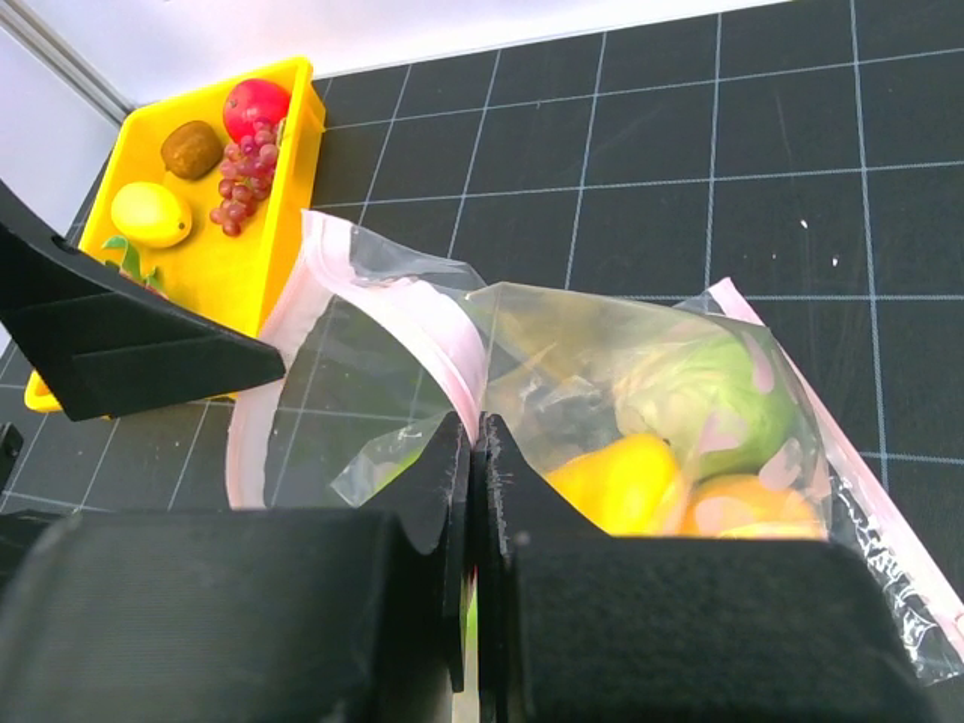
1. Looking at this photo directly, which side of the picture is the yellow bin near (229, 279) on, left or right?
left
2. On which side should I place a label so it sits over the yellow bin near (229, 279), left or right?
left
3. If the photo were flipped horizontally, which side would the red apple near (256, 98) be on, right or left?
right
